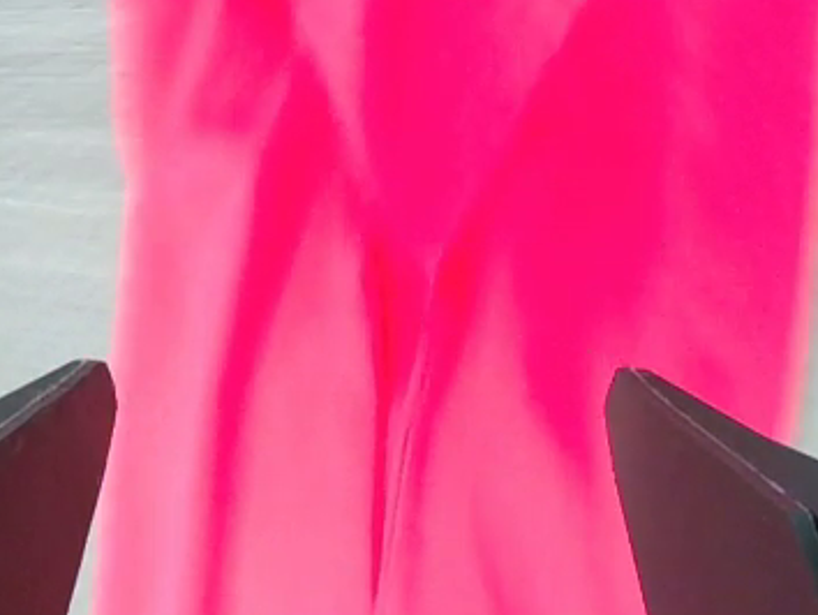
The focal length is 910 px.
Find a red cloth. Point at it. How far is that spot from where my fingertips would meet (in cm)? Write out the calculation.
Where the fingertips would meet: at (351, 388), depth ≈ 14.9 cm
Red cloth: at (474, 8), depth ≈ 27.7 cm
Ahead = object depth - fingertip depth = 27.7 - 14.9 = 12.8 cm
Right of the fingertips ≈ 3.5 cm
Down from the fingertips ≈ -10.1 cm
Straight-line distance = √(ahead² + right² + down²) = √(12.8² + 3.5² + (-10.1)²) = 16.7 cm
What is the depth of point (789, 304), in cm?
25.3
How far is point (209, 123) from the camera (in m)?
0.318
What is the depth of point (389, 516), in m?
0.298
